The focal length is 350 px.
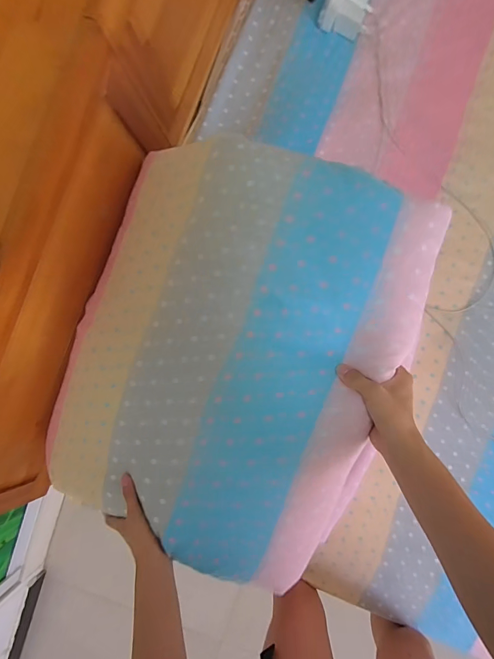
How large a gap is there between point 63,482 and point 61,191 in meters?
0.437

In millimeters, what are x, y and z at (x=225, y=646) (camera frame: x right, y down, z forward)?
(-78, 1137, 1121)

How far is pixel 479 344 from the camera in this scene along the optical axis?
717 mm

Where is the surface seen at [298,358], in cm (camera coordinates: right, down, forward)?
(6.1, 3.8, 41.9)

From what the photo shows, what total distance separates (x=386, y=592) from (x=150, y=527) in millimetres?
571

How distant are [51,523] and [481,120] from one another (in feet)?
5.456

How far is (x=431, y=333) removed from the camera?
2.358ft

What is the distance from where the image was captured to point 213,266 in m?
0.452

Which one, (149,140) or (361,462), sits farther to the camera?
(149,140)

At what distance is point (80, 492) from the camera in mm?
508

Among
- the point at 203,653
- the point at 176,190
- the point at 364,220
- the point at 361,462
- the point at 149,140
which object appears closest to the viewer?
the point at 364,220

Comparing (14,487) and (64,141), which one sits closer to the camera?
(64,141)

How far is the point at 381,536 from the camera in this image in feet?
2.236

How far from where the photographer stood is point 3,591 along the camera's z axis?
38.93 inches

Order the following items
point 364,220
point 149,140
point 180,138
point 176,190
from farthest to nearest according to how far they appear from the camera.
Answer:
point 180,138 > point 149,140 > point 176,190 > point 364,220

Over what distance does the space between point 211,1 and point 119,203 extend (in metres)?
0.417

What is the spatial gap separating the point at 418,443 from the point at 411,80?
77.2cm

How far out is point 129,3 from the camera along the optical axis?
51.7cm

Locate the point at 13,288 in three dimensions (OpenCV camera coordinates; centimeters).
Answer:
(-31.7, -5.2, 47.7)

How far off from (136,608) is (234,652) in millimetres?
1082

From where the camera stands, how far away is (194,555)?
16.94 inches

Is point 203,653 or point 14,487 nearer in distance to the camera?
point 14,487

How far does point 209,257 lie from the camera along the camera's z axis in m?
0.455
